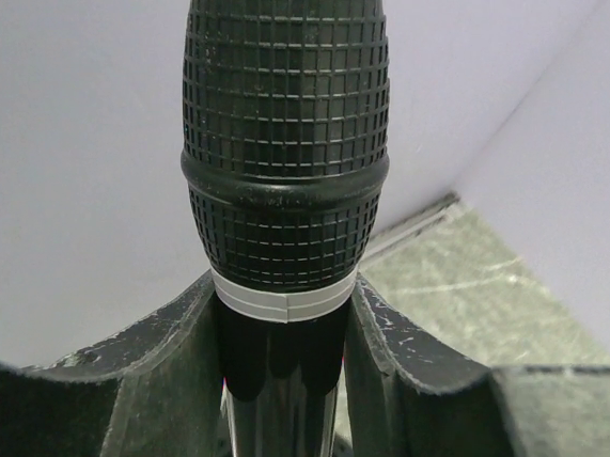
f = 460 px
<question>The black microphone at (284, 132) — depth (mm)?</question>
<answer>It's roughly 84 millimetres from the lens.</answer>
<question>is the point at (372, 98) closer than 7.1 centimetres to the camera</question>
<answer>Nope</answer>
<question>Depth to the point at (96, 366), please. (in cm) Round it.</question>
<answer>That's 7 centimetres.</answer>
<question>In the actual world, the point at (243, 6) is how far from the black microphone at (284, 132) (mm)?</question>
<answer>About 22 millimetres.</answer>
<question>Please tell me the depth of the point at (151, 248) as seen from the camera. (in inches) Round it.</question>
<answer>Its depth is about 15 inches.</answer>
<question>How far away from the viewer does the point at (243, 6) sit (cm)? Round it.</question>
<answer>About 8 centimetres from the camera.</answer>
